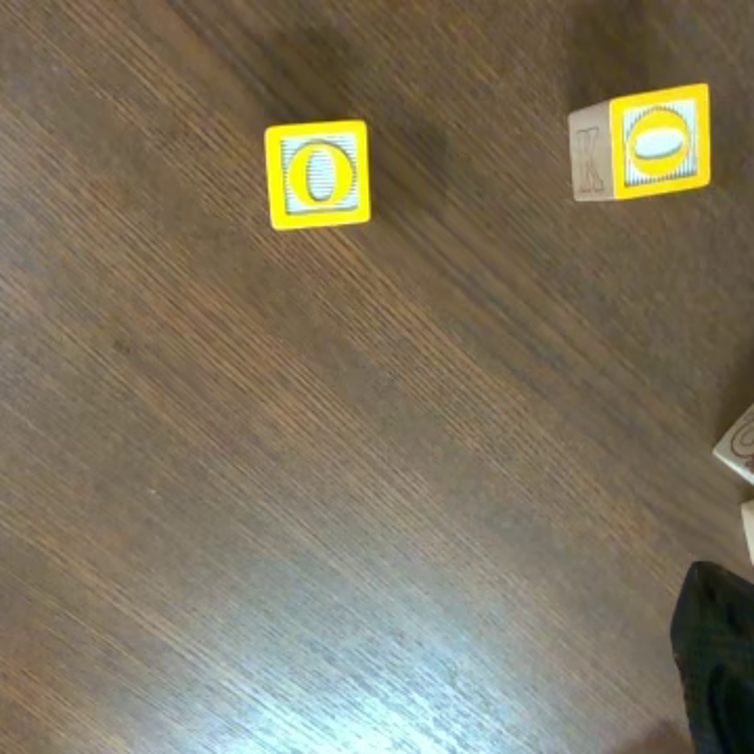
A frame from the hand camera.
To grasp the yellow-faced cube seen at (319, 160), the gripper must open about 3.0cm.
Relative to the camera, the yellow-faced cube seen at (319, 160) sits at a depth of 20.6cm.
